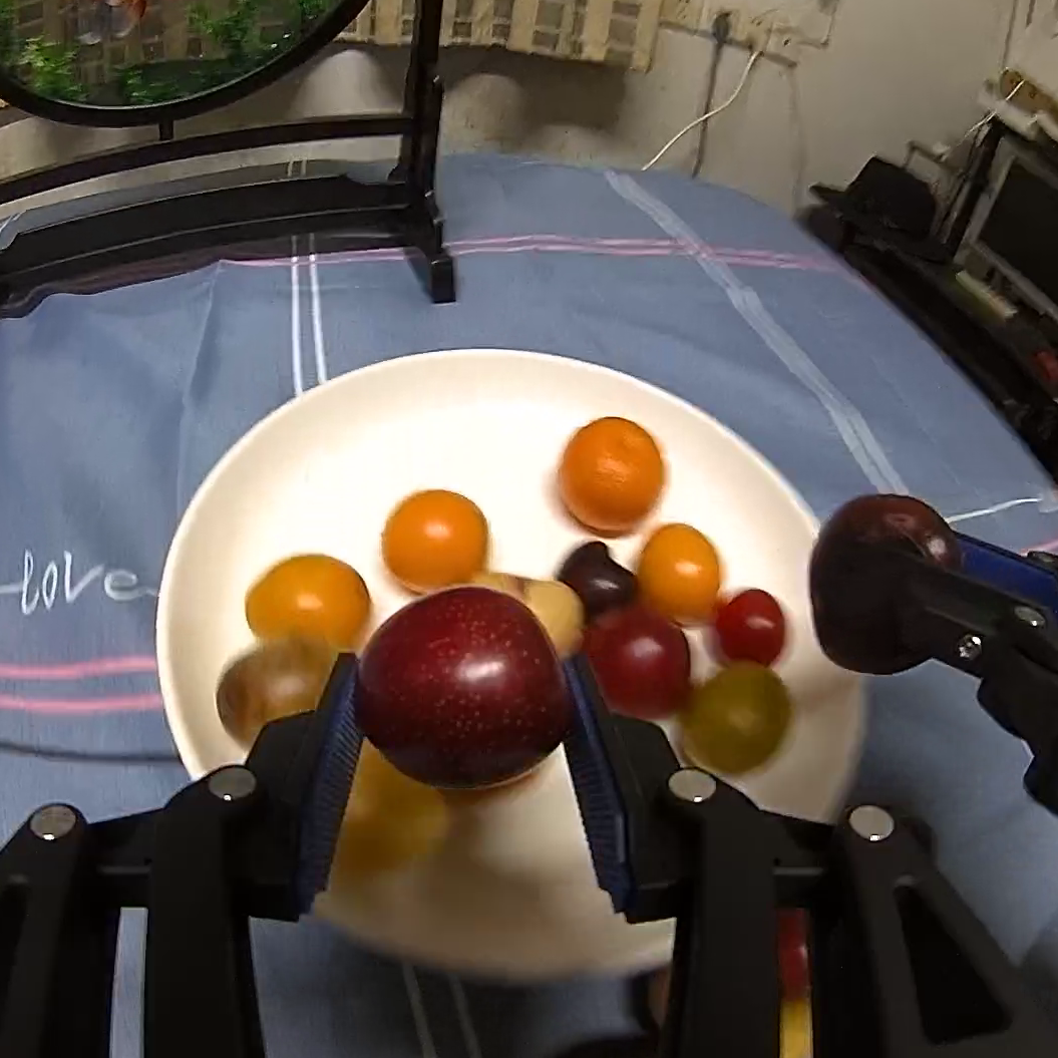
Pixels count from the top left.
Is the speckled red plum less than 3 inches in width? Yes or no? yes
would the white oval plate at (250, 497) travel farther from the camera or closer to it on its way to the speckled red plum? closer
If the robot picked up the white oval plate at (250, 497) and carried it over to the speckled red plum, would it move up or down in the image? down
